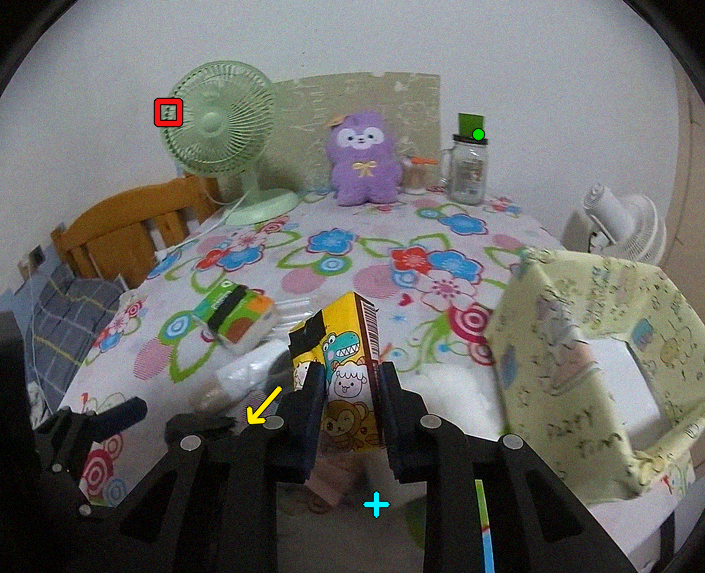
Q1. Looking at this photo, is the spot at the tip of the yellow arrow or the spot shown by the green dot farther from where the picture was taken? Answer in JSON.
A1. {"estimate": "spot shown by the green dot"}

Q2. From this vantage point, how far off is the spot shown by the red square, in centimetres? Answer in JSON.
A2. {"estimate_cm": 29.4}

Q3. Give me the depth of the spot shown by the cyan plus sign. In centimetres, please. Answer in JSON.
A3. {"estimate_cm": 12.8}

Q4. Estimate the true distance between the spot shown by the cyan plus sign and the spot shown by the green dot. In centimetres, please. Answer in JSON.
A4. {"estimate_cm": 55.3}

